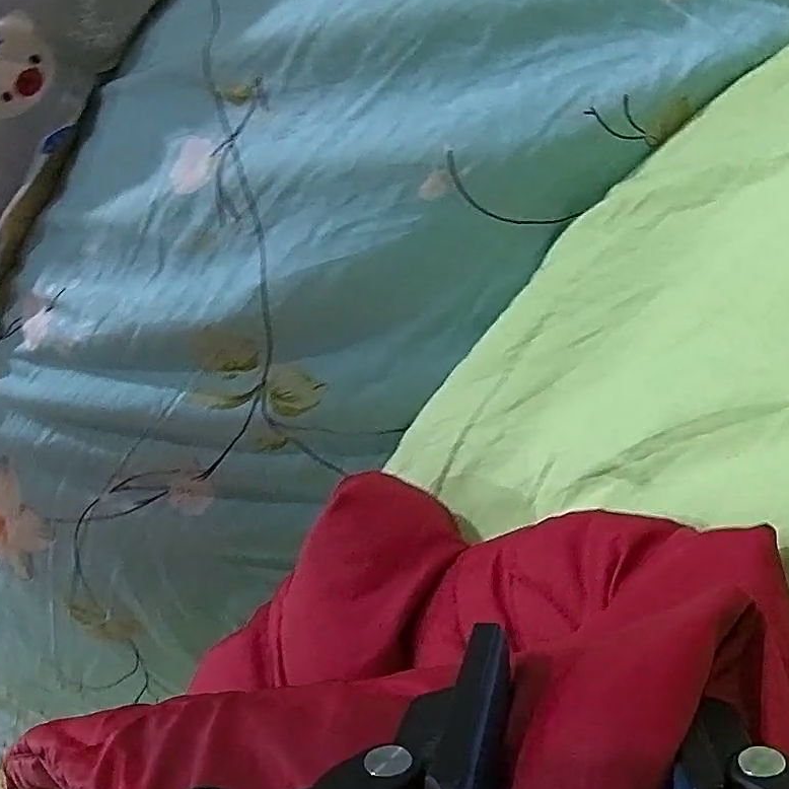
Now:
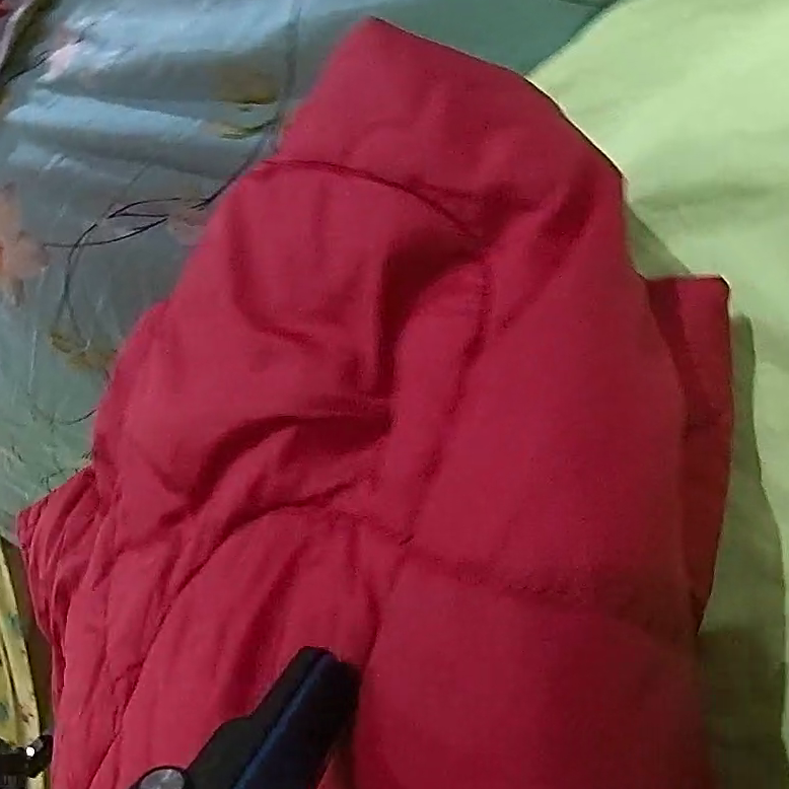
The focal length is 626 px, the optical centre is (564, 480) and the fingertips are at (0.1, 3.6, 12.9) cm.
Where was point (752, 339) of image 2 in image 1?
out of view
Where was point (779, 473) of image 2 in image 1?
out of view
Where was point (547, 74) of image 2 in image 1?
[523, 305]
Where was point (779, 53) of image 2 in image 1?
[751, 246]
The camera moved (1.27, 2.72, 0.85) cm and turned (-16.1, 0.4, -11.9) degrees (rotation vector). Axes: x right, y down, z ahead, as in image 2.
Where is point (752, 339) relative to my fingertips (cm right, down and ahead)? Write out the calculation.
Same point in image 1: out of view, so can't triangulate
Estimated depth ~ 15.6 cm
Right of the camera ~ 5.0 cm
Down from the camera ~ -3.7 cm
From the fingertips = (right, down, depth) - fingertips = (5.0, -3.7, 15.6) - (0.1, 3.6, 12.9) = (4.9, -7.3, 2.7) cm
Would the fingertips close on that exact spot? no
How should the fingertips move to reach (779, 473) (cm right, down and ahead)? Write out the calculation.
Same point in image 1: out of view, so can't triangulate
Estimated depth ~ 14.2 cm
Right of the camera ~ 5.1 cm
Down from the camera ~ -0.2 cm
From the fingertips = (right, down, depth) - fingertips = (5.1, -0.2, 14.2) - (0.1, 3.6, 12.9) = (5.0, -3.8, 1.3) cm
Would the fingertips close on that exact spot? no
